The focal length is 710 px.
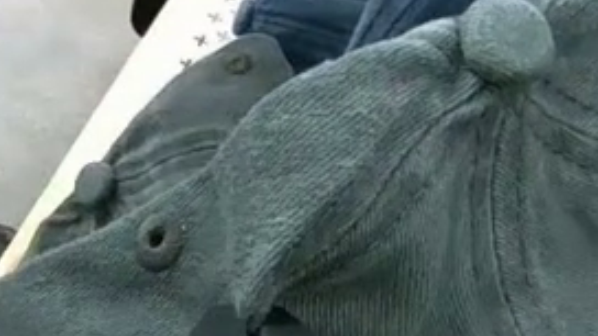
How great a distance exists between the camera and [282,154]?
0.372 ft

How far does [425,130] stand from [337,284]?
2.8 cm

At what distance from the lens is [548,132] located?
12.9 centimetres

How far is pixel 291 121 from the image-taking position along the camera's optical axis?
0.12 metres

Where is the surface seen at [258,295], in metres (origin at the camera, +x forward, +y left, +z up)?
(0.101, 0.006, -0.018)

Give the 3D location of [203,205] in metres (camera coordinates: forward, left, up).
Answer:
(0.119, 0.016, -0.006)

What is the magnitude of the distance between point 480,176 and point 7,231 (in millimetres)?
752

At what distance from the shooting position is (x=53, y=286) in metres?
0.12

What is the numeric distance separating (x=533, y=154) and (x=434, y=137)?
0.069 feet

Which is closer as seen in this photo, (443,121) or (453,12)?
(443,121)

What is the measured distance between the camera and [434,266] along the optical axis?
11.8cm

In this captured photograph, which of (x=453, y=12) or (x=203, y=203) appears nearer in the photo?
(x=203, y=203)

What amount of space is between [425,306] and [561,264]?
26mm

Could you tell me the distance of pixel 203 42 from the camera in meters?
0.49

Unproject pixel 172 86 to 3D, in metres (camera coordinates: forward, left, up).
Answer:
(0.239, 0.043, 0.027)

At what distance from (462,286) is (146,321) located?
0.173 ft

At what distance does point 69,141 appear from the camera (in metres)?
1.36

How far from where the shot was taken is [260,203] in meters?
0.11

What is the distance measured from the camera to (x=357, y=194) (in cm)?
11.0
